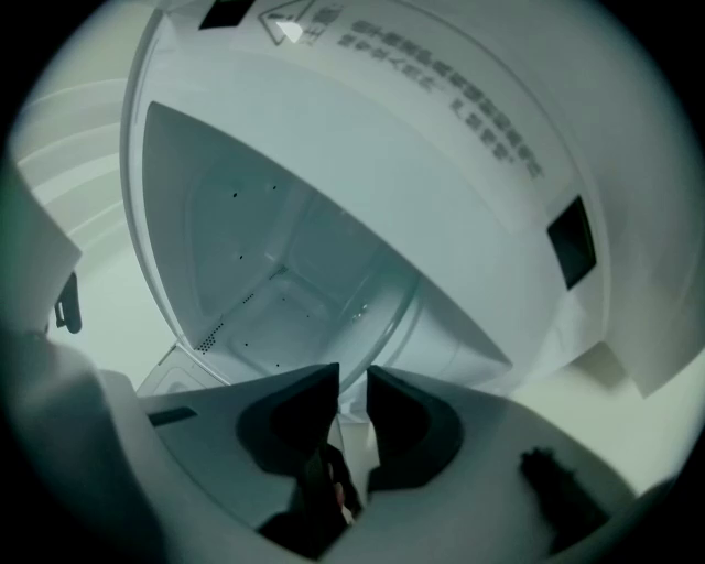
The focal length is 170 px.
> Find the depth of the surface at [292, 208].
24.2 centimeters
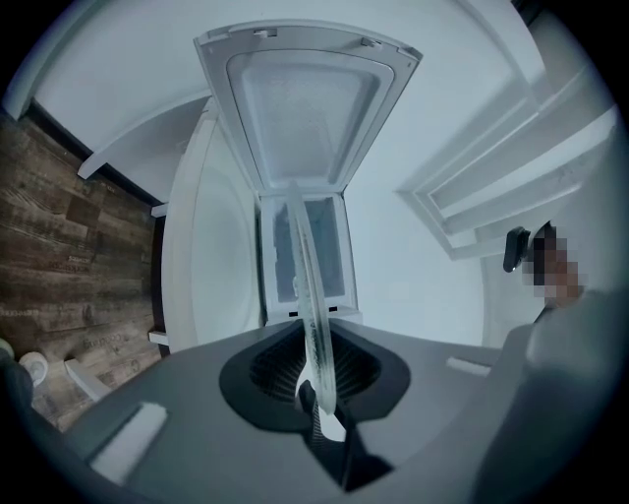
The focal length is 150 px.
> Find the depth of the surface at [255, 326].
29.7 centimeters
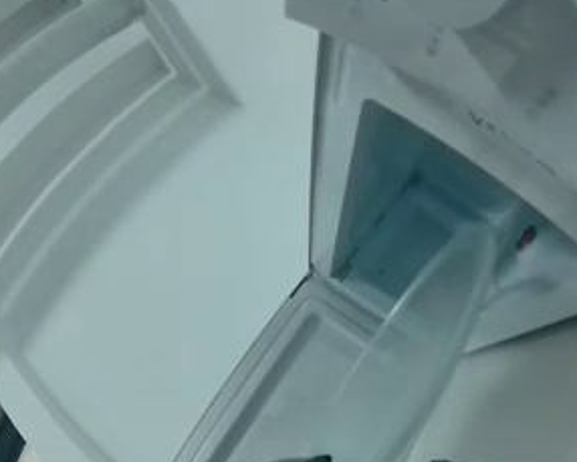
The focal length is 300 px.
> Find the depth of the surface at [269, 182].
82.8 centimeters
